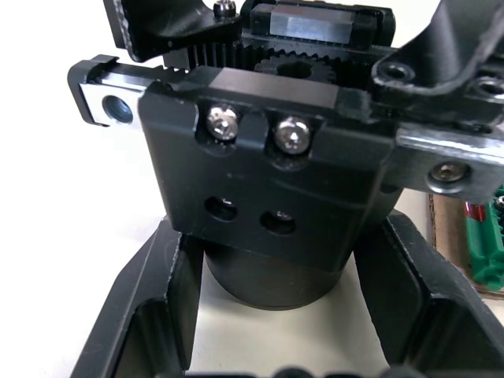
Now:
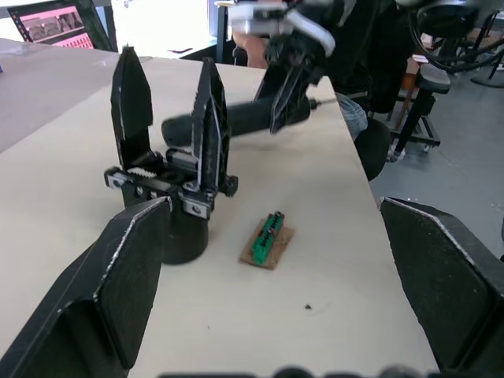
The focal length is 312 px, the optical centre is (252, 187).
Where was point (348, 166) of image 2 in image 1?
out of view
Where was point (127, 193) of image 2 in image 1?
[165, 127]
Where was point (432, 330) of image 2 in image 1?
on the gripper
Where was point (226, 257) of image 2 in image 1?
hidden
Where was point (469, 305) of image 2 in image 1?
on the gripper
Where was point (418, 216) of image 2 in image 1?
on the gripper
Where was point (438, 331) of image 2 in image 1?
on the gripper
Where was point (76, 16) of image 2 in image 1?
out of view
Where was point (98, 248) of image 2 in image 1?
on the gripper
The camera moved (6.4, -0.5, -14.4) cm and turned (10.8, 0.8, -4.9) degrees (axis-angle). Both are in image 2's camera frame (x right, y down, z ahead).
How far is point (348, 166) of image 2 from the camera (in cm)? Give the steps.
Same point in image 1: out of view, so can't triangulate
Depth by eye ≈ 36.1 cm
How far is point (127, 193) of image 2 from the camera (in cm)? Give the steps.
Same point in image 1: (165, 127)
Lens distortion: small
Without the rotation = (165, 127) rotated by (-10.8, -0.8, 4.9) degrees = (165, 179)
Parallax in x = 165 - 127 = 38 px
Pixels from centre = 165 - 252 = -87 px
Depth = (focal length × move right - pixels from centre × move ahead) / parallax = (312 × 6.4 - (-87) × (-14.4)) / 38 = (1996.8 - 1252.8) / 38 = 744 / 38 = 19.6 cm
